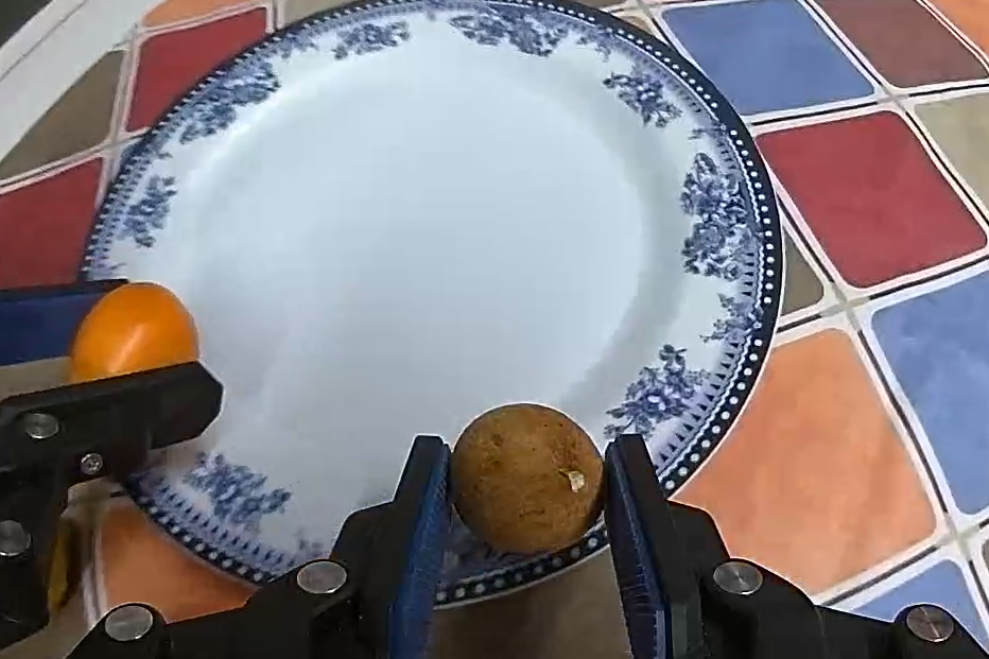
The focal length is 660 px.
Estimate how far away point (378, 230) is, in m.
0.19
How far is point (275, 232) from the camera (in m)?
0.20
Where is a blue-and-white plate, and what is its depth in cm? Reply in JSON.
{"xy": [420, 212], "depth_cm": 19.7}
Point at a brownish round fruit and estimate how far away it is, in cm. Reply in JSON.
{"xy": [526, 470], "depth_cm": 10.3}
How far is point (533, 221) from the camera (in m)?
0.19
